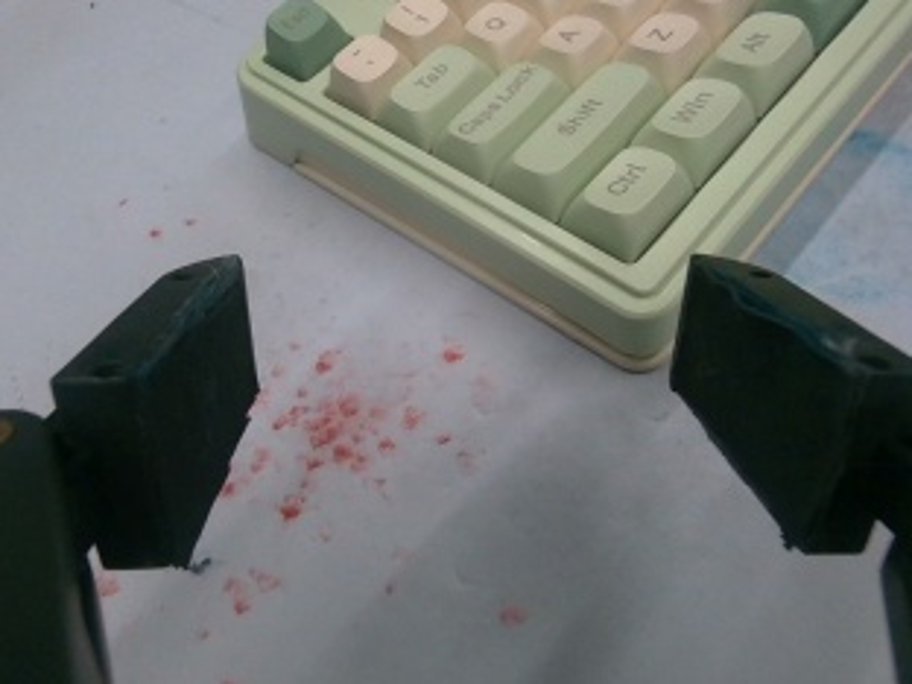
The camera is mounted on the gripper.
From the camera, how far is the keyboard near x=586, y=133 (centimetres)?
Its depth is about 13.4 centimetres.
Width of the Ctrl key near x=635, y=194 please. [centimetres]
About 2.2 centimetres, judging by the image.
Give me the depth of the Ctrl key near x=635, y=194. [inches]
Somewhere near 4.9 inches.
